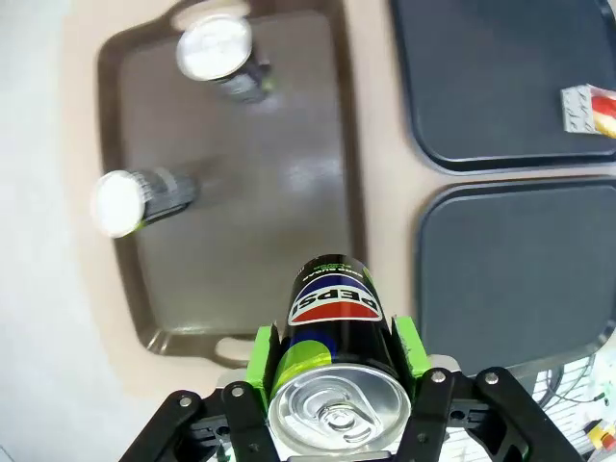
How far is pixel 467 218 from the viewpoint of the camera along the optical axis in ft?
1.03

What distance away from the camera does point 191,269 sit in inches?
13.94

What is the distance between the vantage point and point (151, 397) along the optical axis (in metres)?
0.40

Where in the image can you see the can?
(332,323)

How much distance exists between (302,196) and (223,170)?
0.08 metres

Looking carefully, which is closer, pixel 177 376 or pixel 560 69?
pixel 560 69

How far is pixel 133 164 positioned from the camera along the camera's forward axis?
1.088ft

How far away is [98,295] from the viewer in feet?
1.22

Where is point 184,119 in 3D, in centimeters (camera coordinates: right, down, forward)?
(-11.6, -11.9, 32.2)

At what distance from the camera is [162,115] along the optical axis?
0.32 m

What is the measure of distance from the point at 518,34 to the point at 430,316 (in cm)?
31.8

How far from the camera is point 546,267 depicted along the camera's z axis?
0.32m

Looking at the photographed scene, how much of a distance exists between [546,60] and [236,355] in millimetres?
483

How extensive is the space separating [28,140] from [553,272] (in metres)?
0.64

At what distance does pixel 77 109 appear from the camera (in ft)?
1.06

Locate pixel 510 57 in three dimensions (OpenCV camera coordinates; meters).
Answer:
(0.216, -0.186, 0.279)
